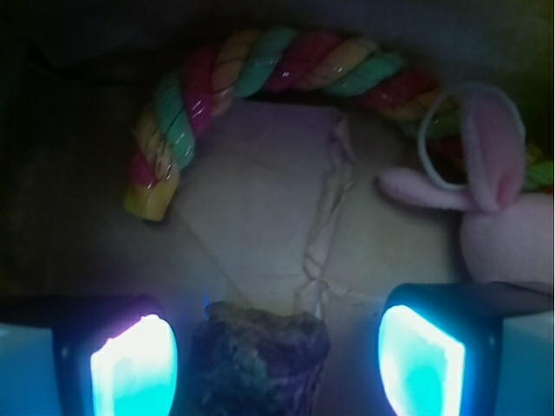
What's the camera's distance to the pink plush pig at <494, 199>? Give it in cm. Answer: 7.7 centimeters
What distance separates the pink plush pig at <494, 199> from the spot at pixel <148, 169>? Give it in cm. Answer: 10.3 centimeters
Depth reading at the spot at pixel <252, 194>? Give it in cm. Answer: 10.1 centimeters
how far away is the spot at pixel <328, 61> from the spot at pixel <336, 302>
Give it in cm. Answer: 7.6 centimeters
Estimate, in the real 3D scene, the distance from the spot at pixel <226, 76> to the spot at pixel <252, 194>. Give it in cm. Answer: 3.9 centimeters
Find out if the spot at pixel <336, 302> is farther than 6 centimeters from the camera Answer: yes
